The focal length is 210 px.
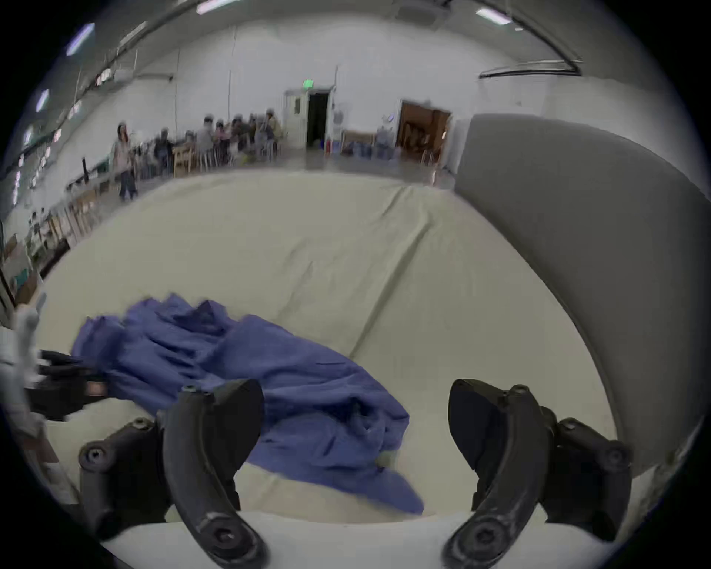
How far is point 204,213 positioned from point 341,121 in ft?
20.815

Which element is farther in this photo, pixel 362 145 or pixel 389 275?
pixel 362 145

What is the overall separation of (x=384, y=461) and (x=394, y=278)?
0.300 meters

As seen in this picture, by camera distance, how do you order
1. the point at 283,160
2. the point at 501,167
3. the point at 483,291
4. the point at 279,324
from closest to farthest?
1. the point at 279,324
2. the point at 483,291
3. the point at 501,167
4. the point at 283,160

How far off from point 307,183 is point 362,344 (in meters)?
0.816

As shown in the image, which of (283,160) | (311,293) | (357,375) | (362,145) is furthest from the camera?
(362,145)

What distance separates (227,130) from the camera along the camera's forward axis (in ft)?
10.589

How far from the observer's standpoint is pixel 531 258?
514 millimetres

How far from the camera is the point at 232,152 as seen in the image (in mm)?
3458

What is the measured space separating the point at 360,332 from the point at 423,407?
0.429ft

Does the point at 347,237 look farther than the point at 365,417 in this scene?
Yes

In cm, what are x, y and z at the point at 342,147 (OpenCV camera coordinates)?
(-36.2, -393.0, 521.3)

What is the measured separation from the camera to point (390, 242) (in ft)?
1.616

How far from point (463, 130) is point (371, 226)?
6547mm

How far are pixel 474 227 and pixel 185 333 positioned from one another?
855mm

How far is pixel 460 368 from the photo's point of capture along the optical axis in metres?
0.254

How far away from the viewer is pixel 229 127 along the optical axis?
3224 millimetres

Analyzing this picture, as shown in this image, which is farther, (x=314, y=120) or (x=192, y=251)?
(x=314, y=120)

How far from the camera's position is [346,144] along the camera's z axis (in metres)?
5.158

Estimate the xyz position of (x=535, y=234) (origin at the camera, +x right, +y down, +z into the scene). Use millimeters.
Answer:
(564, -158, 488)

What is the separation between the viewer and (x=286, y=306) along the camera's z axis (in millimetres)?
311

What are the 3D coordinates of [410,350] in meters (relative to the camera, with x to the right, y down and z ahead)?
(0.075, 0.091, 0.273)

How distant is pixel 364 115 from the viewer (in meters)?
4.944
